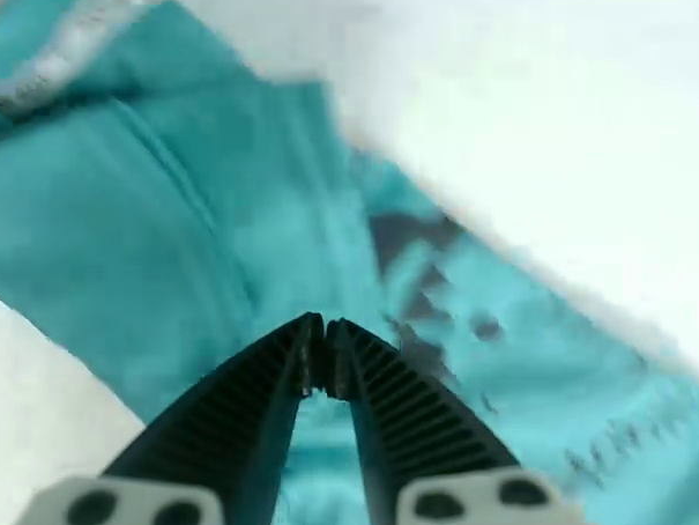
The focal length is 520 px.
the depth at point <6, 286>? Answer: Maybe 169 millimeters.
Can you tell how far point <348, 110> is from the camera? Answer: 172 millimeters.
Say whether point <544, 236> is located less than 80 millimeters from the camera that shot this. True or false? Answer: False.
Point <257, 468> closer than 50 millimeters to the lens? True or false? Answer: False.
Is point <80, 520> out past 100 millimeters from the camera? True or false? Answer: False.
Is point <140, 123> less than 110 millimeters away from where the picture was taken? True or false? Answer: False.
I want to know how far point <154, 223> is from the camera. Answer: I'd estimate 170 millimeters.
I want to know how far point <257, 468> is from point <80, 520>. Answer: They're about 28 millimeters apart.
